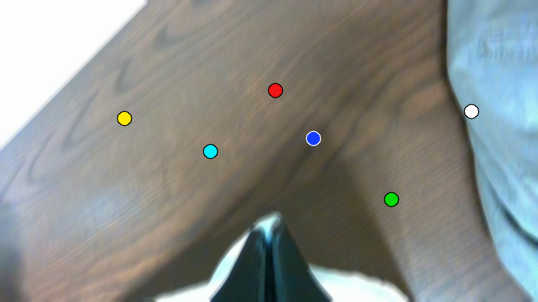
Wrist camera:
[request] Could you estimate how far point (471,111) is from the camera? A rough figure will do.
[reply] Somewhere near 20 centimeters.
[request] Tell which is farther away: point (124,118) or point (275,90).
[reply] Point (124,118) sits farther back.
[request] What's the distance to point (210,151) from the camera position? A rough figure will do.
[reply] Point (210,151) sits about 31 centimeters away.
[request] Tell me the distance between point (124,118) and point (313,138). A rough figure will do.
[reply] About 27 centimeters, straight-line.
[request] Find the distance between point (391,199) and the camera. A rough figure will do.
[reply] Maybe 23 centimeters.
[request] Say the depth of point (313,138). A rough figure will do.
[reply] That's 27 centimeters.
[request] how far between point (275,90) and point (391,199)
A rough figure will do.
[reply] Straight line: 15 centimeters.
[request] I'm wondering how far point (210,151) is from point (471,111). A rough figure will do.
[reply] Around 25 centimeters, point to point.
